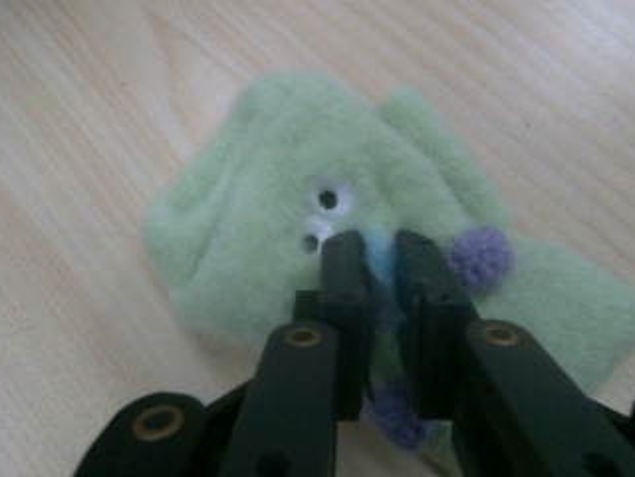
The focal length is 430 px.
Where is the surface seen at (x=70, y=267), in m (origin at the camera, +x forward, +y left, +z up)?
(0.123, 0.069, -0.008)

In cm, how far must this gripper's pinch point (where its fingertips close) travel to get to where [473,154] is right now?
5.1

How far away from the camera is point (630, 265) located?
119 mm

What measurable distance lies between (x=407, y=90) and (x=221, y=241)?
7.4 cm

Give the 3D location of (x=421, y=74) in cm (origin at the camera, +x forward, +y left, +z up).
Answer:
(14.0, -3.4, 5.4)

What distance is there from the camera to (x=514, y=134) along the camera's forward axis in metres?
0.133

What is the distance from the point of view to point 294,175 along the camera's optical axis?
0.335 feet

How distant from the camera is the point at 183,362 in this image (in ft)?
0.373

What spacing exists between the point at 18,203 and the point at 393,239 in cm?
11.1

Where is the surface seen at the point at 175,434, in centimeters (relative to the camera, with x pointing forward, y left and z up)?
(5.5, 1.8, -2.5)

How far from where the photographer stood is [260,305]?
0.093m

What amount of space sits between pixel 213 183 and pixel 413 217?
0.055 m

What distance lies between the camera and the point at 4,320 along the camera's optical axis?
0.119 m

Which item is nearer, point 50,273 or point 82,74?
point 50,273

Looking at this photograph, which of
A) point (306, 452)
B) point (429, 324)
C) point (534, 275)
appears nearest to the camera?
point (306, 452)

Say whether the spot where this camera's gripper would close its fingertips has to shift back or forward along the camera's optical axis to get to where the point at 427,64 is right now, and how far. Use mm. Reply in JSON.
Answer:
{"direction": "forward", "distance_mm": 29}

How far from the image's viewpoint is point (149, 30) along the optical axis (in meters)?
0.148

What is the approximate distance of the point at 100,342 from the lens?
0.116 meters

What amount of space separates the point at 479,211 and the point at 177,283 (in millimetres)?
80

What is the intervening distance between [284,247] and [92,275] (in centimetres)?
6.2

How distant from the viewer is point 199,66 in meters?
0.143

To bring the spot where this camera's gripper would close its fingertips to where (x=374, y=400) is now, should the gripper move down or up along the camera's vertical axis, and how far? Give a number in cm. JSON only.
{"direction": "down", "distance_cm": 2.6}

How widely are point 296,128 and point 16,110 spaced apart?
0.305 ft

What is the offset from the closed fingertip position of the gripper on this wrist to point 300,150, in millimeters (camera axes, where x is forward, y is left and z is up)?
(4, 18, 30)

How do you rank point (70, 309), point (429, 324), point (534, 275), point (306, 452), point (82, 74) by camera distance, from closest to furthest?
point (306, 452)
point (429, 324)
point (534, 275)
point (70, 309)
point (82, 74)

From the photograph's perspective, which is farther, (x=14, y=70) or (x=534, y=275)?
(x=14, y=70)

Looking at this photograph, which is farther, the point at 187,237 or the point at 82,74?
the point at 82,74
